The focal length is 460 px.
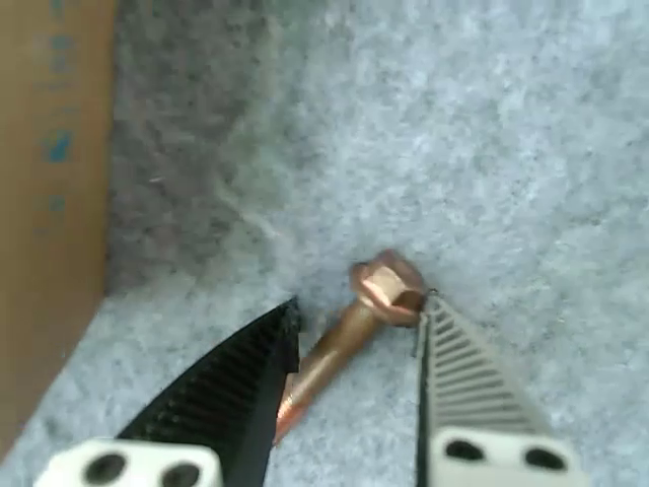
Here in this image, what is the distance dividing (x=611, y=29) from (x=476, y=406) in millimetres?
83

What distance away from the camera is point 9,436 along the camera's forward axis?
75mm

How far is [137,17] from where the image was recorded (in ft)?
0.30

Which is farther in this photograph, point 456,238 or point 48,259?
point 456,238

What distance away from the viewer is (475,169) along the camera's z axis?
108 mm

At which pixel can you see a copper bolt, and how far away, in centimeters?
(340, 344), 12.0 centimeters

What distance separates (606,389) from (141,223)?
0.14m

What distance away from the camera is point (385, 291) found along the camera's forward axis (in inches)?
4.39

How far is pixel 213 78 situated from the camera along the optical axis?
96 mm

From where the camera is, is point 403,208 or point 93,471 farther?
point 403,208

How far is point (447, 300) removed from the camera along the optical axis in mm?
123

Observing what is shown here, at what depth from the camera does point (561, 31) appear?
0.316 ft

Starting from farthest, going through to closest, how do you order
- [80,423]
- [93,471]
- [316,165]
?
[80,423] → [316,165] → [93,471]

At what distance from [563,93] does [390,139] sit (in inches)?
1.54

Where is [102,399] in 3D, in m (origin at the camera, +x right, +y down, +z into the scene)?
(-0.063, 0.044, 0.130)

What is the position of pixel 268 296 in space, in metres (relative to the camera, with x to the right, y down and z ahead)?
(-0.015, 0.014, 0.119)

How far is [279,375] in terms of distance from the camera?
109mm

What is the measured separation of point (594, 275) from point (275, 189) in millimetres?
87
